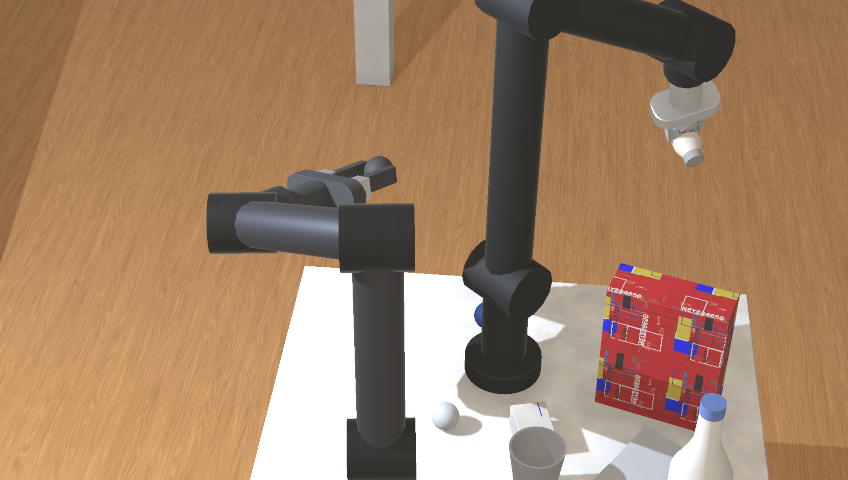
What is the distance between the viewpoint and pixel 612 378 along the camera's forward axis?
2047 mm

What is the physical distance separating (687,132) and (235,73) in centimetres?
214.3

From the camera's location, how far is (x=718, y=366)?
6.414 ft

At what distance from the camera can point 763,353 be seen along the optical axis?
3167mm

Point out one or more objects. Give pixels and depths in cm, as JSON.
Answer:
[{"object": "box", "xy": [663, 345], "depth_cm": 197.2}]

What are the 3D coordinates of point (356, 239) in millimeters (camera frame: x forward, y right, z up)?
(1622, -76, 1)

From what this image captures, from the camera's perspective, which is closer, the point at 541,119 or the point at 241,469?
the point at 541,119

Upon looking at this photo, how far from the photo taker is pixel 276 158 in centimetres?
374.1

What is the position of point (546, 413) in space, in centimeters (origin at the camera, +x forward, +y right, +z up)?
(201.5, 17.2, -24.3)

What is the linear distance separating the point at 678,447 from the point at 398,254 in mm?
589

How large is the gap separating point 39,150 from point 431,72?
3.603ft

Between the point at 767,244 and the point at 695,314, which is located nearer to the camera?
the point at 695,314

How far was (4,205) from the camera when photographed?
358.1 cm

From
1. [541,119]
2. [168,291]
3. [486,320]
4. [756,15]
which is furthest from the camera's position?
[756,15]

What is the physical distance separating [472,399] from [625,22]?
601 mm

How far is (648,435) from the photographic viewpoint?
2.005m

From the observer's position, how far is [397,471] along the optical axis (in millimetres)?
1785

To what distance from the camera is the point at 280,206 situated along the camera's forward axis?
178.3 centimetres
